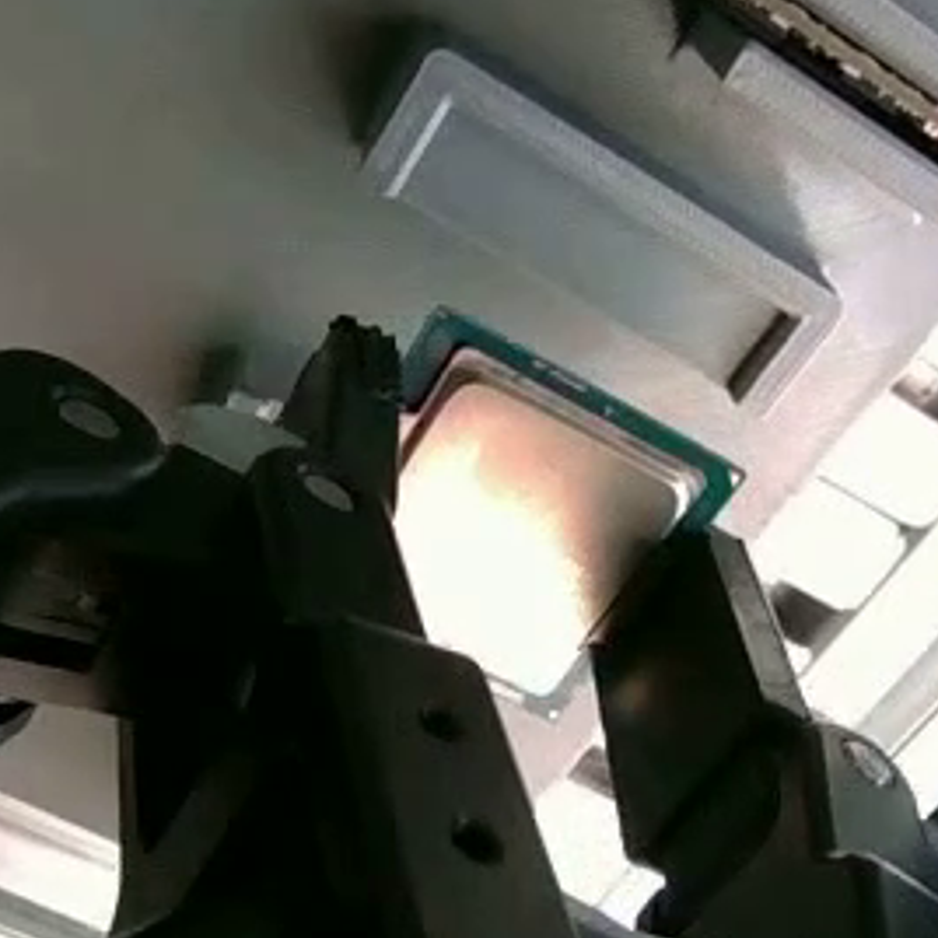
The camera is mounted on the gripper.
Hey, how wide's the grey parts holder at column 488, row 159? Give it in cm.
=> 1.6 cm
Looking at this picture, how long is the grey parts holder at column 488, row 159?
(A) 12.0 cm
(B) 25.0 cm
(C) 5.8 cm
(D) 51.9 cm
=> C
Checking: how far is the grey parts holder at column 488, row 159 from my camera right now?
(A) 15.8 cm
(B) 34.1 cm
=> A
